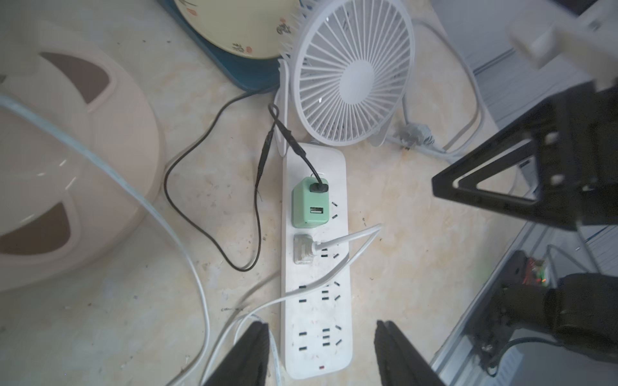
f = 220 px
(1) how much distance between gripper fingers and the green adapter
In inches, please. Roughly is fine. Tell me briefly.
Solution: The green adapter sits 4 inches from the gripper's fingertips.
